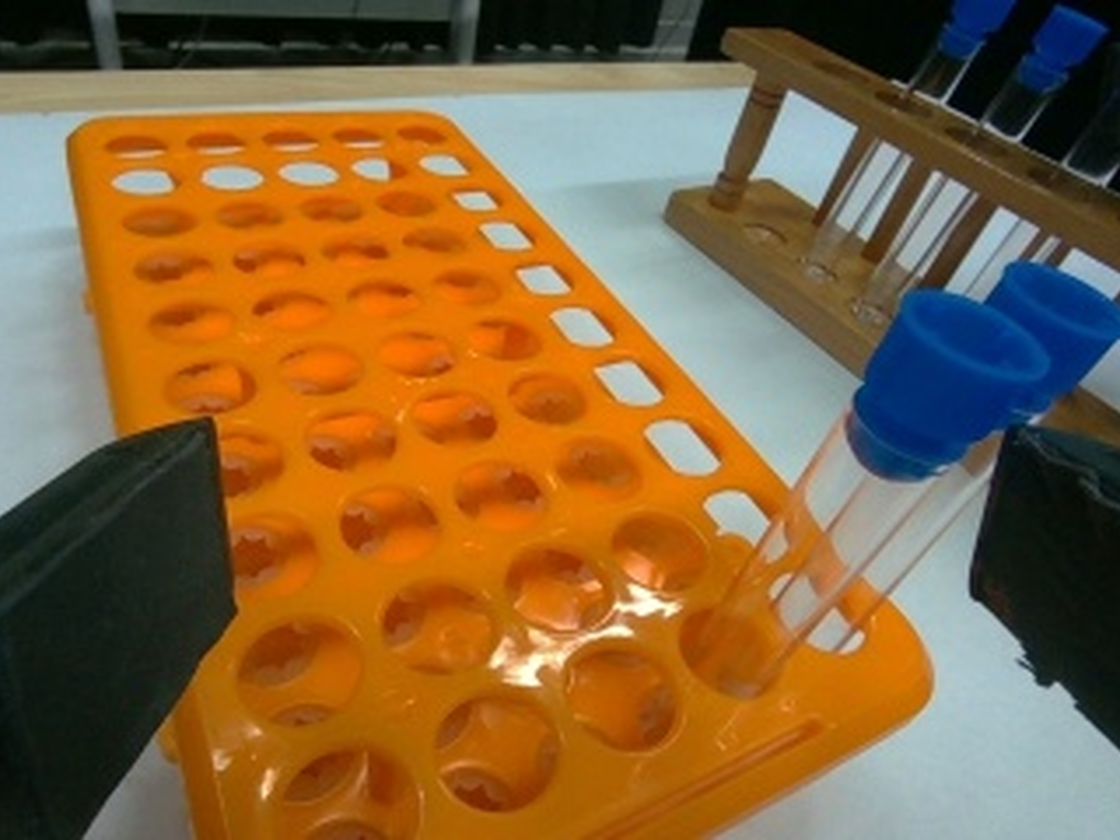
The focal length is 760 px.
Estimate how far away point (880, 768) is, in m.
0.174
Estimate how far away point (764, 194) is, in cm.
36.1
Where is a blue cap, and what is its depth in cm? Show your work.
Pixel: (957, 358)
Edge pixels: (868, 468), (995, 310)
Apparent size = √((995 - 868)² + (468 - 310)²) = 203 px
True size ≈ 2.3 cm
Depth = focal length · true size / apparent size = 760 · 2.3 / 203 = 8.6 cm
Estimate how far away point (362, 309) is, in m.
0.188
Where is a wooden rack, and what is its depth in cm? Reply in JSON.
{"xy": [747, 222], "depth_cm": 33.7}
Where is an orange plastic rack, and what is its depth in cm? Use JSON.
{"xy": [495, 481], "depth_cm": 15.5}
